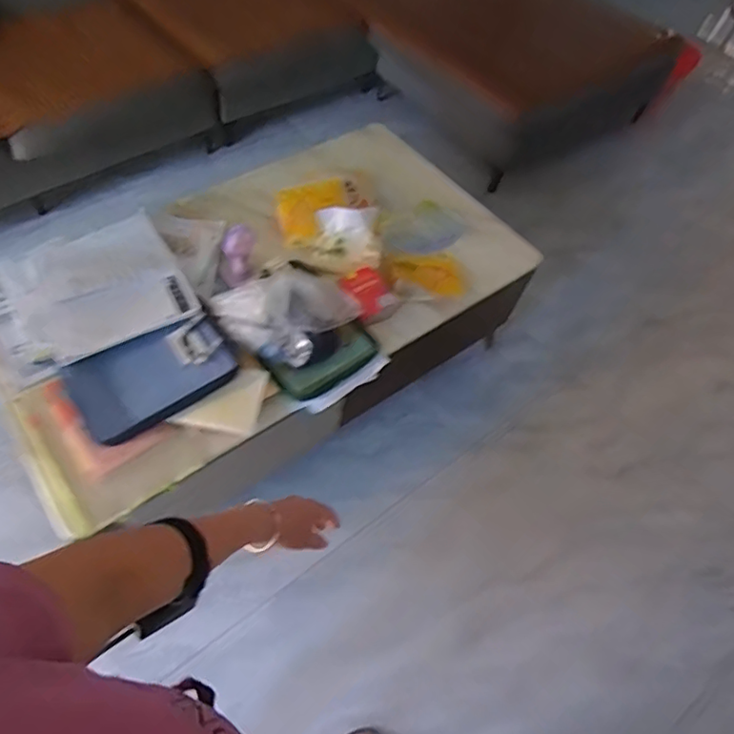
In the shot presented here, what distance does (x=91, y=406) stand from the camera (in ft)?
3.508

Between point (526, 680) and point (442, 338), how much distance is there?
2.628ft

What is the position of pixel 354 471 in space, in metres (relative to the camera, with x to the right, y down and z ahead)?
(-0.038, 0.274, 1.550)

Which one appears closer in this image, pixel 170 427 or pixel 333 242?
pixel 170 427

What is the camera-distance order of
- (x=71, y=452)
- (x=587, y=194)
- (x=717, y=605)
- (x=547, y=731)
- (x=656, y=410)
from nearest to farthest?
1. (x=71, y=452)
2. (x=547, y=731)
3. (x=717, y=605)
4. (x=656, y=410)
5. (x=587, y=194)

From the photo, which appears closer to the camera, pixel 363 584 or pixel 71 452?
pixel 71 452

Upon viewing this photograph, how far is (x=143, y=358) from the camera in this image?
1122 millimetres

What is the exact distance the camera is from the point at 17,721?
20.9 centimetres

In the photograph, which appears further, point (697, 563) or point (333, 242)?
point (697, 563)

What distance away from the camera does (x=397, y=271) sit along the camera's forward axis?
1.379m

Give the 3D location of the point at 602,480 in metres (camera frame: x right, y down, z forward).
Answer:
(0.666, 0.322, 1.742)

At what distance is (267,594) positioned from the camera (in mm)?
1362

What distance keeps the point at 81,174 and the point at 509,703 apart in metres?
1.937

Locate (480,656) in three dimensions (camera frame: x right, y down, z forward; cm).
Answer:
(25.8, 66.7, 139.9)

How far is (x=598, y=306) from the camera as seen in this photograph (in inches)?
80.42

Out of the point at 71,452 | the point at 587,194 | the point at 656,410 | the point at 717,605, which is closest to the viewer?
the point at 71,452

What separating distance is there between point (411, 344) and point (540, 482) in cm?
65.0

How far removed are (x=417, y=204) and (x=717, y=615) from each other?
1263 millimetres

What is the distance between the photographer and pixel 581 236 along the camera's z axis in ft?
7.748

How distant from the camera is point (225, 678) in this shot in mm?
1242

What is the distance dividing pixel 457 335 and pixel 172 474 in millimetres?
794

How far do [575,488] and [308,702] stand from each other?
94.0 cm

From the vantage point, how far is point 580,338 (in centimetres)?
195.2
